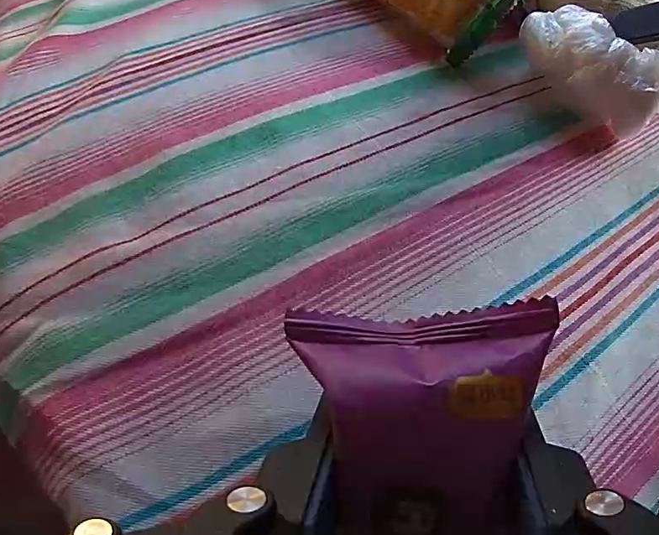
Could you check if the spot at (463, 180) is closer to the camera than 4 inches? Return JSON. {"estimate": false}
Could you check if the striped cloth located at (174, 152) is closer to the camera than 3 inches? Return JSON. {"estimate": false}
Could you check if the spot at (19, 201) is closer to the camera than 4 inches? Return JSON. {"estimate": false}
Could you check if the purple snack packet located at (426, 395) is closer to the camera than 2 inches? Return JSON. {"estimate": false}
